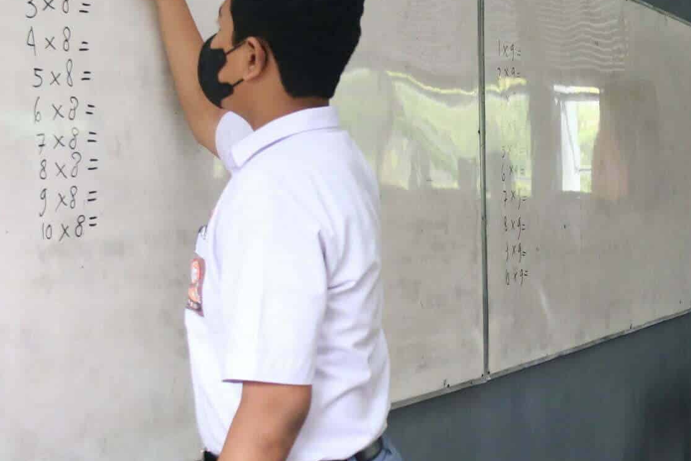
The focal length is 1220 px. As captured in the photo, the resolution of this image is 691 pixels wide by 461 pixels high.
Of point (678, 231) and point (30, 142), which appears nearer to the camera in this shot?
point (30, 142)

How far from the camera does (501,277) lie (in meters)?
3.15

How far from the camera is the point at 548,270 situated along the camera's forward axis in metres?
3.44

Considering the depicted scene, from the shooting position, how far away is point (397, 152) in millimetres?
2651

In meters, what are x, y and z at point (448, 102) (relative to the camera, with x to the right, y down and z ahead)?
(0.24, -0.30, 2.88)

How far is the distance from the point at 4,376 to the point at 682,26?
11.9ft

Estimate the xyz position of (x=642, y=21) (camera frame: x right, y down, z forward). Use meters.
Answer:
(1.05, -0.74, 4.25)

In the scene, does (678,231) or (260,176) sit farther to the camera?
(678,231)

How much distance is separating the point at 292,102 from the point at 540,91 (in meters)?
1.93

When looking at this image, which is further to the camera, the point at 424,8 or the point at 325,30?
the point at 424,8

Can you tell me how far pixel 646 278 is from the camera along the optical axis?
426 centimetres

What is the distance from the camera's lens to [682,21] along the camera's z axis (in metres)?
4.71

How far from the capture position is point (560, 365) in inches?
142

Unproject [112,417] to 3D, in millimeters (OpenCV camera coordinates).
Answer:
(-343, 278, 1900)

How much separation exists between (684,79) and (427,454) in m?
2.46

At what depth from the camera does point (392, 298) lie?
8.61 feet

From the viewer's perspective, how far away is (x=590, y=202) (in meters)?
3.77

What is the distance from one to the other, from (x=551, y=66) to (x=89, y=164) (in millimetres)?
1932

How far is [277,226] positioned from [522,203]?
75.7 inches

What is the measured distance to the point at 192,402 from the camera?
2.06 meters

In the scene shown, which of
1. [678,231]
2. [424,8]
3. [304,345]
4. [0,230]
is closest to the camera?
[304,345]

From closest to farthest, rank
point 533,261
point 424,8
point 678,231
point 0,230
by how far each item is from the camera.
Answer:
point 0,230, point 424,8, point 533,261, point 678,231

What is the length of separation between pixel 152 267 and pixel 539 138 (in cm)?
168
